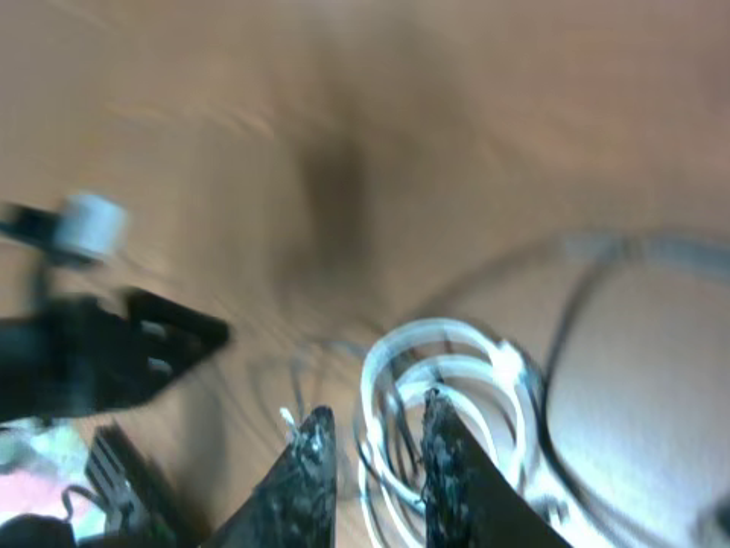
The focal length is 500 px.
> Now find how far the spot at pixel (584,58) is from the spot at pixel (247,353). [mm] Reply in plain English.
Measured in 3D, the distance from the spot at pixel (247,353) to the spot at pixel (584,58) is 348 mm.
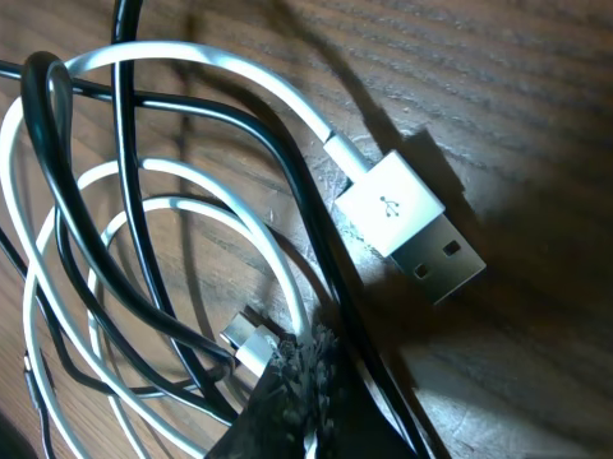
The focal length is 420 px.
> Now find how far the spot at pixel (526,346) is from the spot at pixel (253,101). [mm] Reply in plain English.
Measured in 3D, the distance from the spot at pixel (253,101) to the spot at pixel (526,346) is 72 mm.
